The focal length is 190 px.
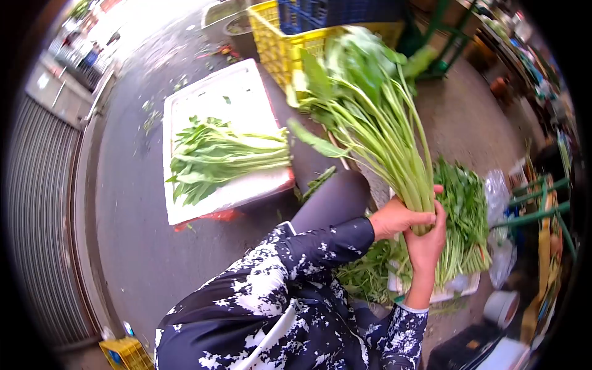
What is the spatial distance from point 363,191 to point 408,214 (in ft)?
0.499

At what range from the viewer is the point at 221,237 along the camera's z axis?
899 millimetres

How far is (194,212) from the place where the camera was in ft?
1.798

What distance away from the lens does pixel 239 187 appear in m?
0.568

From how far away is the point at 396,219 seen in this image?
279 mm

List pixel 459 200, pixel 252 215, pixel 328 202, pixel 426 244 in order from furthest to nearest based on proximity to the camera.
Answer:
pixel 252 215 → pixel 459 200 → pixel 328 202 → pixel 426 244

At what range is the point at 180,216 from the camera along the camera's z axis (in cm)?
53.9

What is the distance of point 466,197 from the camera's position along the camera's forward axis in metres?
0.509

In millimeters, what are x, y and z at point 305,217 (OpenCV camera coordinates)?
(19, 54, 428)

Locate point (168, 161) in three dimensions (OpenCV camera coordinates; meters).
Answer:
(-0.476, -0.120, 0.580)

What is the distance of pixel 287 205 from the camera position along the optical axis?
941 millimetres

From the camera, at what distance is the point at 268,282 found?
0.225m

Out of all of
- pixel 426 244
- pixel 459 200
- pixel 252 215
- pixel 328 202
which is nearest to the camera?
pixel 426 244

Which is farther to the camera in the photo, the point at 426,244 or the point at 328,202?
the point at 328,202

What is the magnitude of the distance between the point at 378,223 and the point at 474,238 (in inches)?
21.93

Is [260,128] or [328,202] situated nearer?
[328,202]

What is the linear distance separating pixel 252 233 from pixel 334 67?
826 millimetres

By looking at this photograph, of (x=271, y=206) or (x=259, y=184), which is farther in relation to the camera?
(x=271, y=206)

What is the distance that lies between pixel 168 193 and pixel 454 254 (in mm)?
1072

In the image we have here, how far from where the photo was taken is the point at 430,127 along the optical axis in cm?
75.8

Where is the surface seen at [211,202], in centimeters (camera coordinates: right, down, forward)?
(-26.8, 2.8, 55.3)

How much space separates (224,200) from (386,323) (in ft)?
1.875

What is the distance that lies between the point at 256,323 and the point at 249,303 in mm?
33
